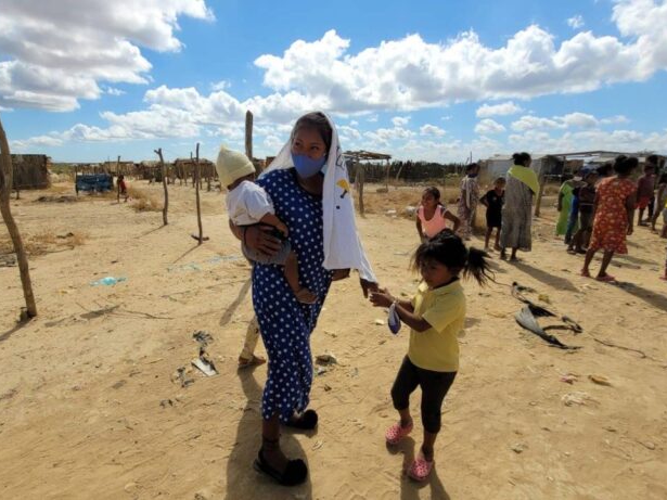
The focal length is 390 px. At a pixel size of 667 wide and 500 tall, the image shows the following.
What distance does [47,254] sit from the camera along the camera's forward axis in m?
7.51

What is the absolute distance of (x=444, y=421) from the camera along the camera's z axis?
2.71 m

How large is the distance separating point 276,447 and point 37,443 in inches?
63.7

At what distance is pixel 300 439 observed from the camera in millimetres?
2474

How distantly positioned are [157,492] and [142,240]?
8.11m

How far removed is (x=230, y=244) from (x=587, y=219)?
7.03 m

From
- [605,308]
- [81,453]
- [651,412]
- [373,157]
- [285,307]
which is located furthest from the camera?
[373,157]

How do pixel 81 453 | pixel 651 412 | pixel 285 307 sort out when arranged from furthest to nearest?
pixel 651 412 → pixel 81 453 → pixel 285 307

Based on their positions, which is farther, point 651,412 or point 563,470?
point 651,412

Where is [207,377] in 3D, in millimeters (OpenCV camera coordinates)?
(-1027, 1039, 3139)

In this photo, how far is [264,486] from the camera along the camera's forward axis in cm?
209

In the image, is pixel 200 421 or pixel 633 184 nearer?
pixel 200 421

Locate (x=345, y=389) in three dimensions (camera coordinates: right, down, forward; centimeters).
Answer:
(8, 108, 305)

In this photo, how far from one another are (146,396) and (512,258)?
6.43 metres

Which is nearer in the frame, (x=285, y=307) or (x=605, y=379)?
(x=285, y=307)

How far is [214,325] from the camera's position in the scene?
4128mm

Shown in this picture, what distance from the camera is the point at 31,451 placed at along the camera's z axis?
7.56ft

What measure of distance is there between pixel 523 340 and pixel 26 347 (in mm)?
4874

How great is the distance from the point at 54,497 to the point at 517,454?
261 centimetres

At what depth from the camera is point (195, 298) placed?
5.00 meters

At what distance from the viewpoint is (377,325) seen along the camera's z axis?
14.0 feet

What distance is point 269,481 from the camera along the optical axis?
212cm

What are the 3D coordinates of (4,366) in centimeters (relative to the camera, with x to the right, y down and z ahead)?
(-293, 103, 332)
